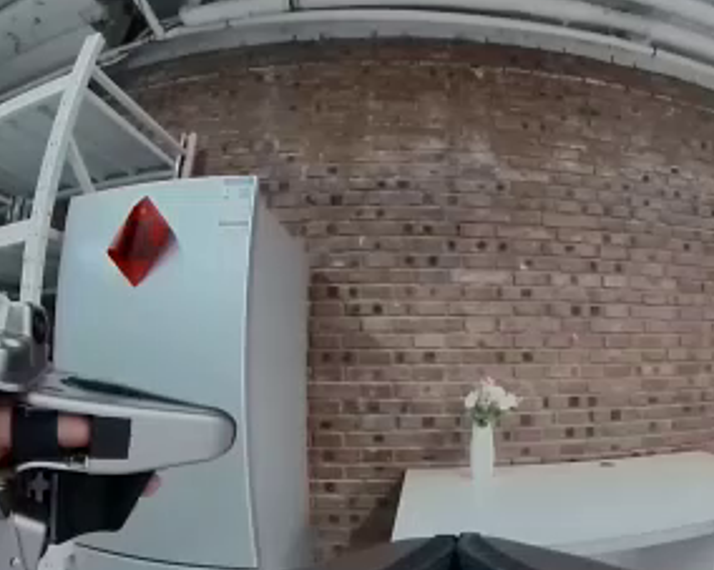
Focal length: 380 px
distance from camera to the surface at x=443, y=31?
158.7cm.
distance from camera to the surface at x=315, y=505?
126.0cm.
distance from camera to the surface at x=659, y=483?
78.9cm.
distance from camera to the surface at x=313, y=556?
115.9cm.
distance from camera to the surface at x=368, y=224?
145.2cm.
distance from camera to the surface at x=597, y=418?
114.8cm.
